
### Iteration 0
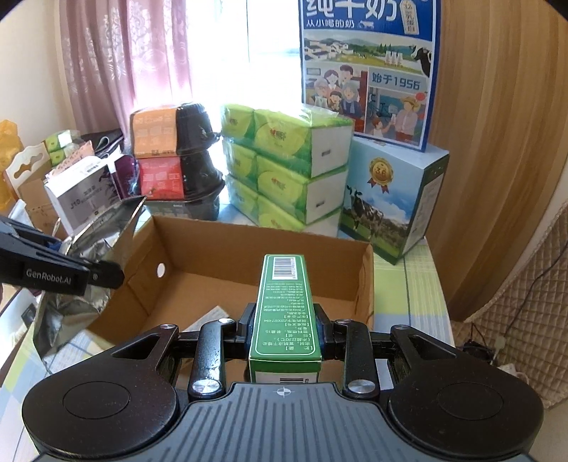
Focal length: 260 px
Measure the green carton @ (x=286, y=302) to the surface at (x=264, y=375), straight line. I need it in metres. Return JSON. {"value_m": 0.035}
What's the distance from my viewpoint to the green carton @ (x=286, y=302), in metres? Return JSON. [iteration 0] {"value_m": 0.112}
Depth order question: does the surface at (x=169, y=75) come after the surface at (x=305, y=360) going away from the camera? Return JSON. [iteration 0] {"value": true}

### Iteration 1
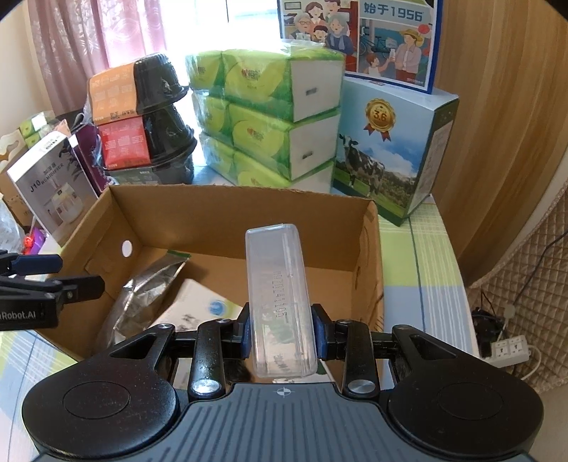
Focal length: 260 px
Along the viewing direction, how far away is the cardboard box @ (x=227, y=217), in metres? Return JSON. {"value_m": 0.304}
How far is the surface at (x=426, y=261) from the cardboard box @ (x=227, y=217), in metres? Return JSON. {"value_m": 0.289}

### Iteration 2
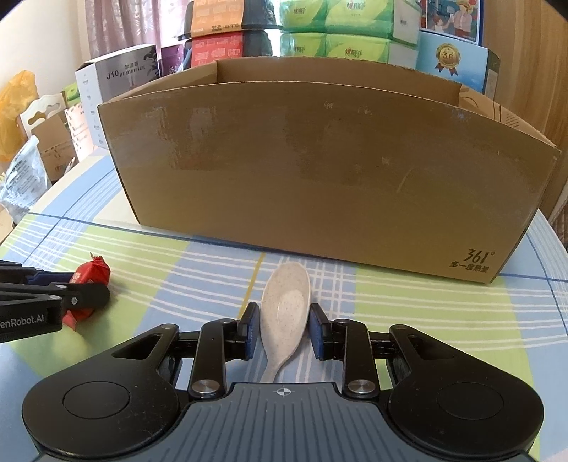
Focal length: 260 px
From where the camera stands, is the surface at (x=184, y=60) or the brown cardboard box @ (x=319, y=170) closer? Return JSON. {"value": "brown cardboard box @ (x=319, y=170)"}
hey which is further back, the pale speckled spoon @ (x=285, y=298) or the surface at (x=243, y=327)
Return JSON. {"value": "pale speckled spoon @ (x=285, y=298)"}
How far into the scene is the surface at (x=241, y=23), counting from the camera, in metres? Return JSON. {"value_m": 0.332}
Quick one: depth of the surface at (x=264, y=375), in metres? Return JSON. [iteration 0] {"value_m": 0.086}
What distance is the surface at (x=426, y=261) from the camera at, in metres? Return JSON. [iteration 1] {"value_m": 0.355}

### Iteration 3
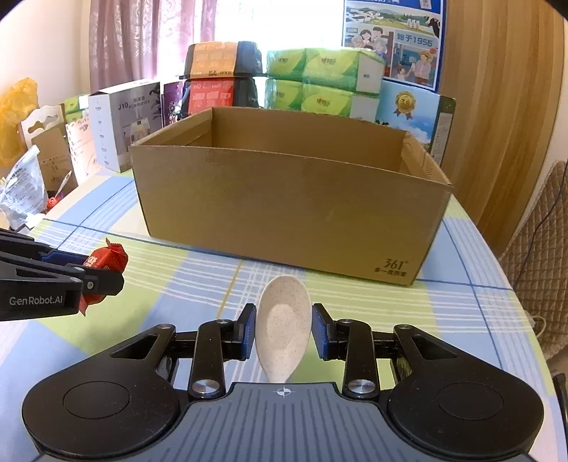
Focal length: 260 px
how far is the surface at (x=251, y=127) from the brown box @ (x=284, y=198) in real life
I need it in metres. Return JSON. {"value_m": 0.234}
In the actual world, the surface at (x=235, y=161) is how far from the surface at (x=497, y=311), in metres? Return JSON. {"value_m": 0.353}
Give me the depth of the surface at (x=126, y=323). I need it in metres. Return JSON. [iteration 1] {"value_m": 0.262}
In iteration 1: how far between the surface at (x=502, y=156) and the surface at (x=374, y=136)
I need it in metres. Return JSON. {"value_m": 0.394}
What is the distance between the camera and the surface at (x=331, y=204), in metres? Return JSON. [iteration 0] {"value_m": 0.438}
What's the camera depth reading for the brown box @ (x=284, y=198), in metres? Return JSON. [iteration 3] {"value_m": 0.244}
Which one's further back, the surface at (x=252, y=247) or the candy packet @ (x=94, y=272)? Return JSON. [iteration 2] {"value": "surface at (x=252, y=247)"}
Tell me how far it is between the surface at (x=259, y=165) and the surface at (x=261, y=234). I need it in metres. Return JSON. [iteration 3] {"value_m": 0.078}
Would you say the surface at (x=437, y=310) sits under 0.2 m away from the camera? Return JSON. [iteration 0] {"value": false}
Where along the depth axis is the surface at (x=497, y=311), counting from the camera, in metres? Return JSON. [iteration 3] {"value_m": 0.249}
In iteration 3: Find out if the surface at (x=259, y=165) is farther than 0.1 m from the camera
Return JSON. {"value": true}
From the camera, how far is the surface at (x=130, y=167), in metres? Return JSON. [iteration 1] {"value_m": 0.396}
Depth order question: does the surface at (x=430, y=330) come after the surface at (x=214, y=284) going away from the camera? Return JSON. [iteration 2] {"value": false}
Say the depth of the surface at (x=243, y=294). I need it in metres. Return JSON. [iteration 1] {"value_m": 0.337}
